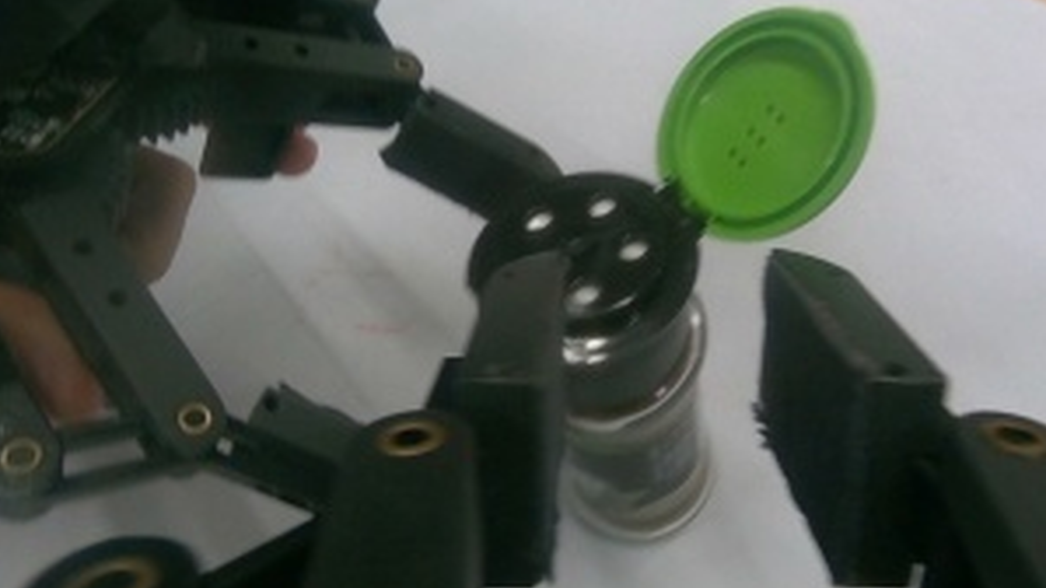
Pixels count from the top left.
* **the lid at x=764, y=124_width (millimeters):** 37
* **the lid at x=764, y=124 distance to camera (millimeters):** 131
